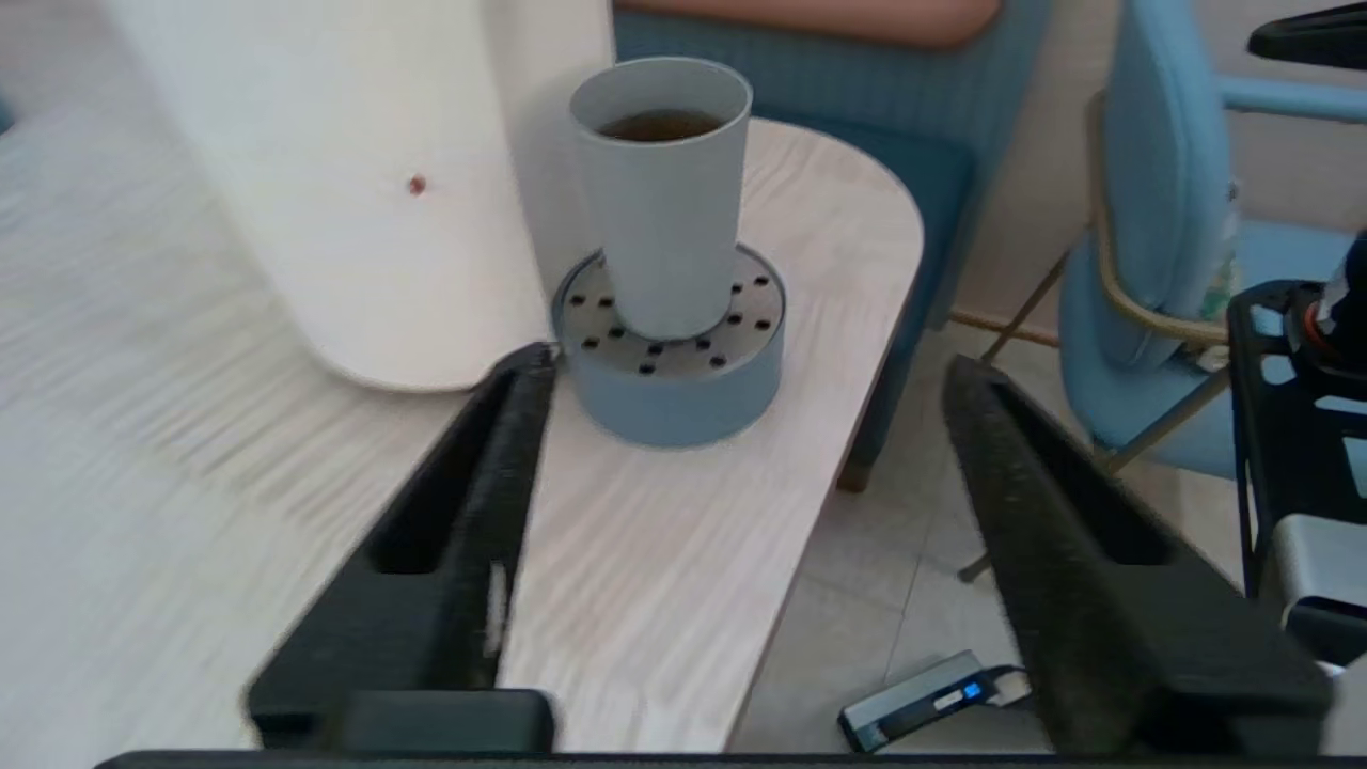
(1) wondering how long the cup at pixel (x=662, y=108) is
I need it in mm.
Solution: 128 mm
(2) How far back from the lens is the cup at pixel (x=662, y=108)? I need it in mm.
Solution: 325 mm
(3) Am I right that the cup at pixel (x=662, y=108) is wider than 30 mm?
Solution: Yes
